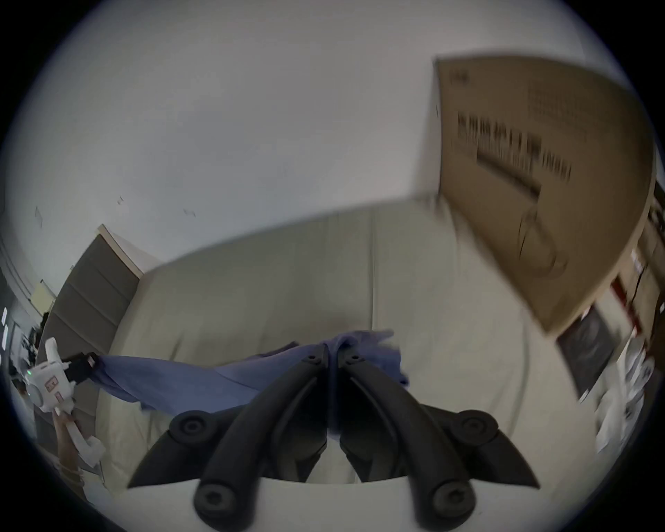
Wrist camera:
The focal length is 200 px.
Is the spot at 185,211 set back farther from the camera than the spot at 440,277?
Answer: Yes
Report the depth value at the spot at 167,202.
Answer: 548 mm or so.
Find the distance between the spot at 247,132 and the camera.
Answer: Its depth is about 447 mm.
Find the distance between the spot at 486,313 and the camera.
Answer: Around 289 mm.
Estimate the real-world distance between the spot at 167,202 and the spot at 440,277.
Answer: 907 mm or so.
